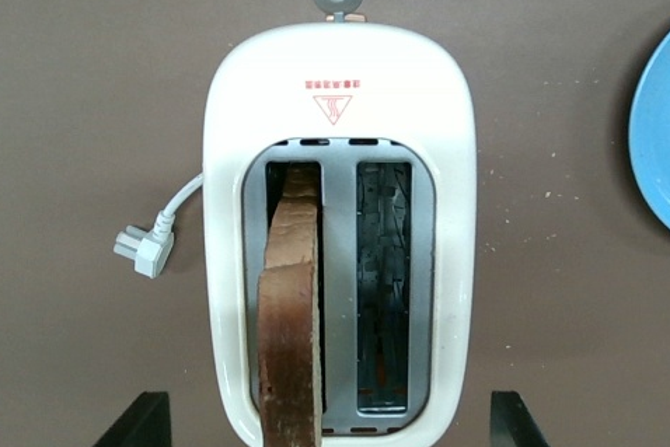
Teleop check — nudging the hand 20 cm forward, would it still be short of the toaster @ (229,278)?
nope
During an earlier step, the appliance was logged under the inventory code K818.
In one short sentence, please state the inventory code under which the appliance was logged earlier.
The appliance was logged under the inventory code K818.
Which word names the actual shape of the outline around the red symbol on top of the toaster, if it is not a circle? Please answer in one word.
Triangle
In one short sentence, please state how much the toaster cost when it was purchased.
The purchase price of the toaster cannot be determined from the photo.
To point the jaws dead-on at the toaster @ (229,278), how much should they move horizontally and vertically in the gripper's own frame? Round it.
5 cm to the left, then 2 cm up
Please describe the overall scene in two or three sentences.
A white two-slot toaster rests on a brownish surface, with a slice of bread in its left slot and its right slot empty. A white plug lies to the left of the toaster, while small crumbs and part of a blue rounded object are visible to the right. Dark gripper tips appear at the bottom edge of the view.
